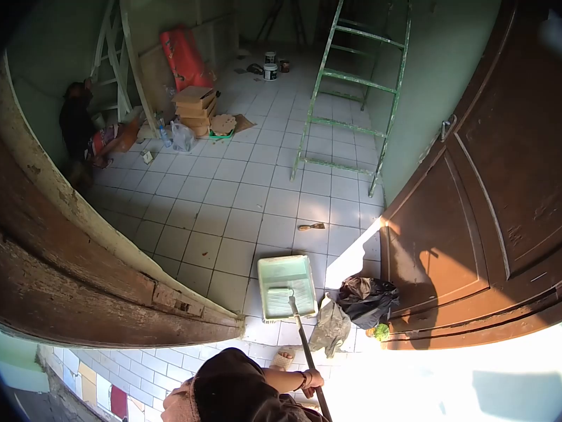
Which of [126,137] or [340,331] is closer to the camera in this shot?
[340,331]

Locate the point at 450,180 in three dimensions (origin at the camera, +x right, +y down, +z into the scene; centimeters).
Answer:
(68.3, -12.7, 67.1)

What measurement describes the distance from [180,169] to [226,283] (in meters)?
0.974

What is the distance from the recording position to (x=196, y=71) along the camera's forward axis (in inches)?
60.21

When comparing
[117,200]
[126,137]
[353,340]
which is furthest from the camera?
[126,137]

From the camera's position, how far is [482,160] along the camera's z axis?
48.0 centimetres

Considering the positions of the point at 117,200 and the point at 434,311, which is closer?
the point at 434,311

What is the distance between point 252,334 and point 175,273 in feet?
1.846

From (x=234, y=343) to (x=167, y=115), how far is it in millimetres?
1858

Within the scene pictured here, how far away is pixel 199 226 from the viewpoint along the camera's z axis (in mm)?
1301

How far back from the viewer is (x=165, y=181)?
4.824 feet

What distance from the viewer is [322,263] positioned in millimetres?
1212

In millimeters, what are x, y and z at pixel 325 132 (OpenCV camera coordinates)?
(399, -720, 1870)

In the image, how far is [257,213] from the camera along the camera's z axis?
1384mm

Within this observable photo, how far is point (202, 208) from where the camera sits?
1.383 m

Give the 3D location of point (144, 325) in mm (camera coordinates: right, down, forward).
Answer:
(-153, 125, 178)

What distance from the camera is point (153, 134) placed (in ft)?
5.470

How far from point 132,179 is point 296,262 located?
1.444 metres

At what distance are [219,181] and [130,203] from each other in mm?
767

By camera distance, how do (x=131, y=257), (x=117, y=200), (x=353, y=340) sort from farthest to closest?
(x=117, y=200) → (x=353, y=340) → (x=131, y=257)

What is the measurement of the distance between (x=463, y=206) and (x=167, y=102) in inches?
84.46

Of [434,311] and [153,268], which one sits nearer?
[153,268]

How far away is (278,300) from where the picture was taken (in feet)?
3.519
